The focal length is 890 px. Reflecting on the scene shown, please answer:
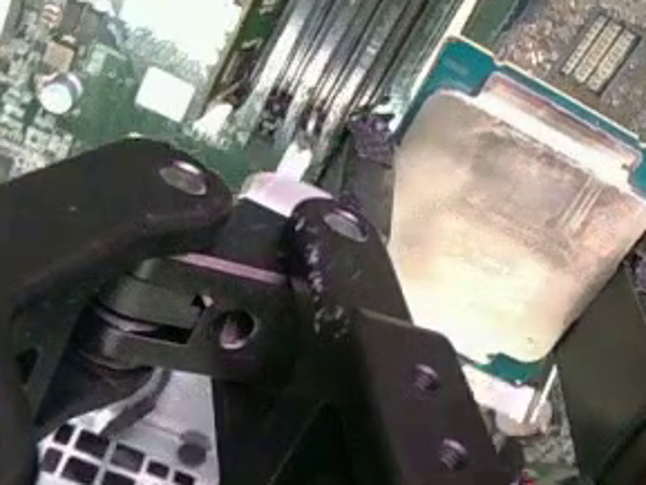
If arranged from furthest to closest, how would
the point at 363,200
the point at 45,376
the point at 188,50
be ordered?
the point at 188,50 > the point at 363,200 > the point at 45,376

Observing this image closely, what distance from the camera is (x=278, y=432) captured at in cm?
9.9

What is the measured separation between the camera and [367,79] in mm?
238

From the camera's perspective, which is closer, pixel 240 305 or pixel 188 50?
pixel 240 305

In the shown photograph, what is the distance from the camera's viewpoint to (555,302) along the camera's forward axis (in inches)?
5.84

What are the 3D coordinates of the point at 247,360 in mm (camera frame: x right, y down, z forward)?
(-9, 14, 108)

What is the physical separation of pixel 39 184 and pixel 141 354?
2.1 centimetres

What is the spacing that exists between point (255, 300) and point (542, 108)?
0.191 feet

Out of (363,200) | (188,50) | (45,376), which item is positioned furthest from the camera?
(188,50)

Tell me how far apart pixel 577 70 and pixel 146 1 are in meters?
0.112

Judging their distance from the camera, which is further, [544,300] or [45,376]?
[544,300]

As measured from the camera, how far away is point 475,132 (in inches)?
5.32

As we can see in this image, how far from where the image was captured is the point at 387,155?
138 millimetres

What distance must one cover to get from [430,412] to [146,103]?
0.186m

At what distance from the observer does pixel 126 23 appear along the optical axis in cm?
24.0

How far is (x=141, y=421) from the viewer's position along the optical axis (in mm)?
329

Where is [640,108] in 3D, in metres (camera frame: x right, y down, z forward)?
(0.085, -0.036, 0.231)

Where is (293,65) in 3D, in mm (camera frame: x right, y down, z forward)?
(-7, -46, 236)

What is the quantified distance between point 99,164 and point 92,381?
0.079ft

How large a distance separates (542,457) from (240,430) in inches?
8.77

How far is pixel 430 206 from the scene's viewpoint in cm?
14.2

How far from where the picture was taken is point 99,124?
25.6cm

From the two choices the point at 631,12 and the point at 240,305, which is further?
the point at 631,12
